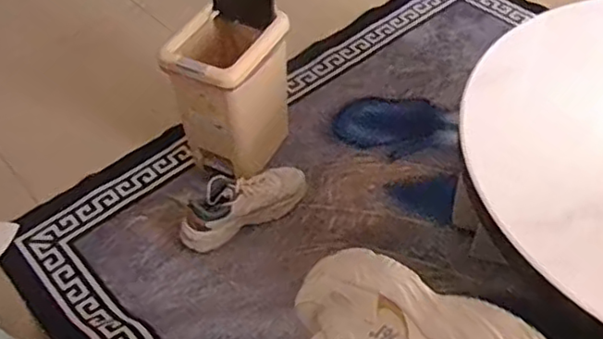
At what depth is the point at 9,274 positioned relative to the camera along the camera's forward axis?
4.228 feet

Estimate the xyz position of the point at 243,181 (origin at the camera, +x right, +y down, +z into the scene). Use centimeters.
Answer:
(-12.3, 2.5, 133.2)

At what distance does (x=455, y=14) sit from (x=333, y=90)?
493 mm

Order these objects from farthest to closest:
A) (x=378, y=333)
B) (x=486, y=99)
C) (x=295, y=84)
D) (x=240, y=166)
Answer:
(x=295, y=84) > (x=240, y=166) > (x=486, y=99) > (x=378, y=333)

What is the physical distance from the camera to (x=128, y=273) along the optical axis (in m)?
1.286

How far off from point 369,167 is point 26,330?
32.07 inches

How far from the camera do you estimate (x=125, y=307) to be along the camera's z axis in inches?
48.00

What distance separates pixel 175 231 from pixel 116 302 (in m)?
0.200

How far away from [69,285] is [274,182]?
467 millimetres

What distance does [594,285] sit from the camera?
1127 millimetres

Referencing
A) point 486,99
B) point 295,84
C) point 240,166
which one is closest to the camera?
point 486,99

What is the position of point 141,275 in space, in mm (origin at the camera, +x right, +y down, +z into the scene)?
(-330, 218, 1290)

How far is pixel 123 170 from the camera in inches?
57.00

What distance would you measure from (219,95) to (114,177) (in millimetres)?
374

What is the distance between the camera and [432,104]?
162.9cm

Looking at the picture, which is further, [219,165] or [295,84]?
[295,84]

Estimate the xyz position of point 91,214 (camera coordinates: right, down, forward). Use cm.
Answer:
(-46.3, 9.9, 137.9)

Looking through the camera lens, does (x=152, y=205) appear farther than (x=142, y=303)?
Yes

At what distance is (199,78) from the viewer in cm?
120.7

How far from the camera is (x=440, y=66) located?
1.698 metres

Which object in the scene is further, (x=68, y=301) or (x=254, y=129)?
(x=254, y=129)

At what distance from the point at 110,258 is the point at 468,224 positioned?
758 millimetres

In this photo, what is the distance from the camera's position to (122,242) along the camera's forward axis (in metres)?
1.338
